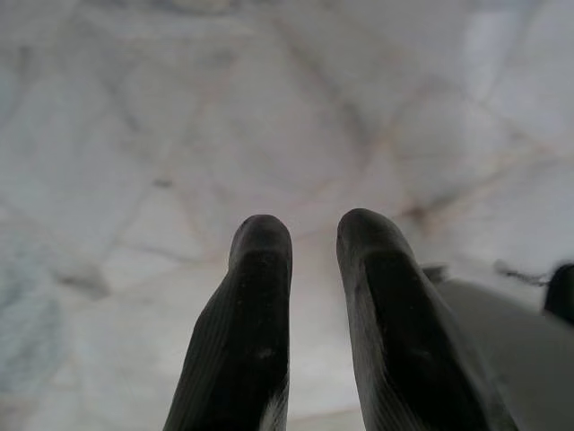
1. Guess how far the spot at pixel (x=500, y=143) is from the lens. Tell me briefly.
The estimated depth of the spot at pixel (x=500, y=143) from the camera is 63.2 centimetres.
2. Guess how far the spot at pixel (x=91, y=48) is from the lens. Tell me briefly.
The estimated depth of the spot at pixel (x=91, y=48) from the camera is 73.7 centimetres.
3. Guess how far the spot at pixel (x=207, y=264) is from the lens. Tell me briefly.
The estimated depth of the spot at pixel (x=207, y=264) from the camera is 66.1 centimetres.
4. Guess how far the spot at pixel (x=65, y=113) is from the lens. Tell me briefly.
The estimated depth of the spot at pixel (x=65, y=113) from the camera is 73.5 centimetres.
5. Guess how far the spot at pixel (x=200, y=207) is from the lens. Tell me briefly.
The estimated depth of the spot at pixel (x=200, y=207) from the camera is 67.4 centimetres.
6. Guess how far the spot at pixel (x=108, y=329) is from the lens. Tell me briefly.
The estimated depth of the spot at pixel (x=108, y=329) from the camera is 70.7 centimetres.
